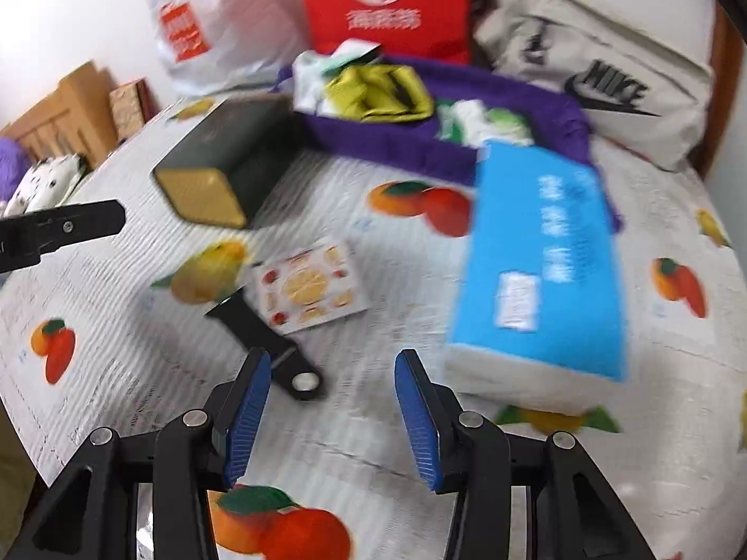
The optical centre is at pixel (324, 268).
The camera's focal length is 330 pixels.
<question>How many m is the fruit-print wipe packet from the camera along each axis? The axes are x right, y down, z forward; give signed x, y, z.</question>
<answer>(-0.018, 0.010, 0.206)</answer>
